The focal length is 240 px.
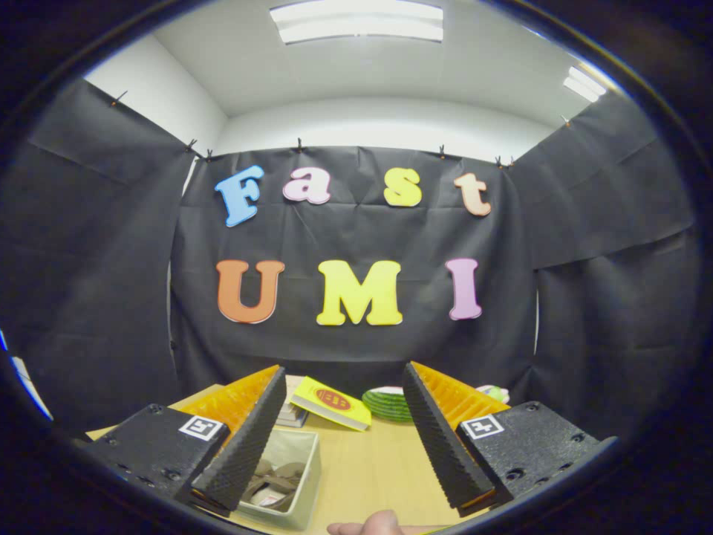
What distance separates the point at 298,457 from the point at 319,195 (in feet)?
4.173

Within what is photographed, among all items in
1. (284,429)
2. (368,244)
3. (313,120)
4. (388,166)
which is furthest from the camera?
(313,120)

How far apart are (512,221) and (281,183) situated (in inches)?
53.71

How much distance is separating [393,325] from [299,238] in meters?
0.643

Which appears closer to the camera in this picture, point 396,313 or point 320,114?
point 396,313

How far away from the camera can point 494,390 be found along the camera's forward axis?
0.637m

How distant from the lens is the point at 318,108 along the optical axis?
197.5 cm

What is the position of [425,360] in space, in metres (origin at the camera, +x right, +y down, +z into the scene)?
(0.312, 0.469, 0.987)

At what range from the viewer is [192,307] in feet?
3.177

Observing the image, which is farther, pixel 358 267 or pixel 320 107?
pixel 320 107

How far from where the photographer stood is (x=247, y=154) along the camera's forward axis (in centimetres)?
135.7

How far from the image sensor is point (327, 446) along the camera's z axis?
1.662 feet

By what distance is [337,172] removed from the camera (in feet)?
4.328

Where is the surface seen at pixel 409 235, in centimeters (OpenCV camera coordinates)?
(26.5, -18.1, 118.8)

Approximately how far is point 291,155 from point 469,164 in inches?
45.28

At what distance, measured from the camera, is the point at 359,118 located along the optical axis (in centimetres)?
185.4

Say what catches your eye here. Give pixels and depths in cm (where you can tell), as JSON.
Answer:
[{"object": "yellow book", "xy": [331, 402], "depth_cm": 66.2}, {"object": "small pale open tray", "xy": [288, 475]}]

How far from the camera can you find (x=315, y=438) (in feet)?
1.080
